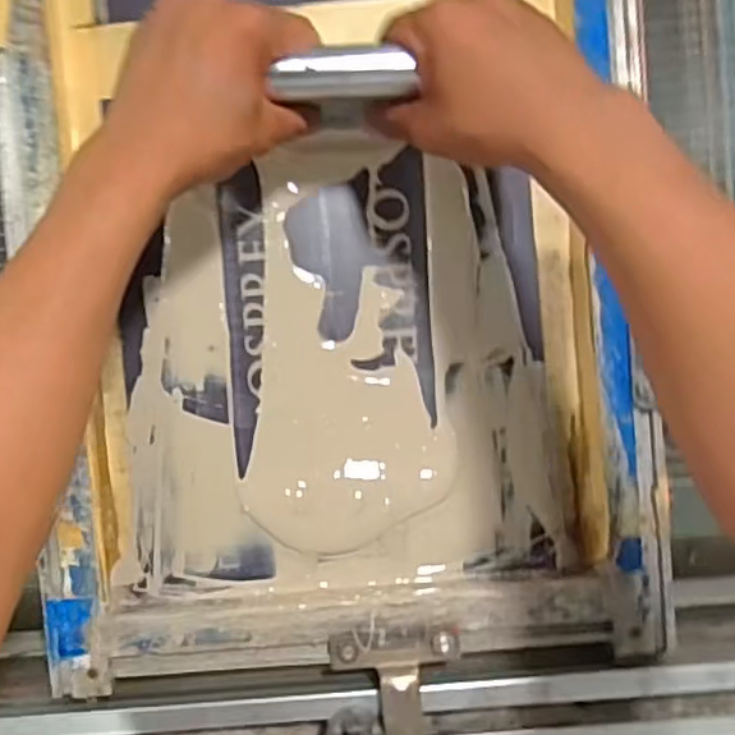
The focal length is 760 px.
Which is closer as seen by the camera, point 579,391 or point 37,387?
point 37,387

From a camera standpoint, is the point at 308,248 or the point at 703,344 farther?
the point at 308,248

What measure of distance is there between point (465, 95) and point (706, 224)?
12.2 centimetres

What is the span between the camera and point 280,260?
1.575ft

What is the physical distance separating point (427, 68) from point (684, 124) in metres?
0.213

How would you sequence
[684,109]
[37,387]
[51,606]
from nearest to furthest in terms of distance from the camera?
1. [37,387]
2. [51,606]
3. [684,109]

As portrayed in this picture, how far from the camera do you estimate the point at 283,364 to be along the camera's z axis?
0.484m

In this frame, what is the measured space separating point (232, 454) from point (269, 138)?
20.5cm

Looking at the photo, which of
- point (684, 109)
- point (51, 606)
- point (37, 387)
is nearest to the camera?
point (37, 387)

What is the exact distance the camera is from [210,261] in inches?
18.66

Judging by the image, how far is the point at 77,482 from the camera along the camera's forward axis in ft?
1.476

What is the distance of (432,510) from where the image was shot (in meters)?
0.497

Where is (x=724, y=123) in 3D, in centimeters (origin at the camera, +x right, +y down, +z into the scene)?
(22.2, -15.5, 50.8)

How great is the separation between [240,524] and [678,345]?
0.295m

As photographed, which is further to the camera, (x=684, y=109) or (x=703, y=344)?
(x=684, y=109)

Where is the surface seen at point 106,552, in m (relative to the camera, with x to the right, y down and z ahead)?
(-0.170, 0.120, 0.473)

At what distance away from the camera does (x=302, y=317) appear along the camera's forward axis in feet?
1.587

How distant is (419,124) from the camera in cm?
38.6

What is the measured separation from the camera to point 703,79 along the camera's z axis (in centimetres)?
50.4

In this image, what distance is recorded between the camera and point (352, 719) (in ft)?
1.497

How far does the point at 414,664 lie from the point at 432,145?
0.999ft

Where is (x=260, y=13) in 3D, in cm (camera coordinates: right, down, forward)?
(-5.1, -16.3, 34.3)

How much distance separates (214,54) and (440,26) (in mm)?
106
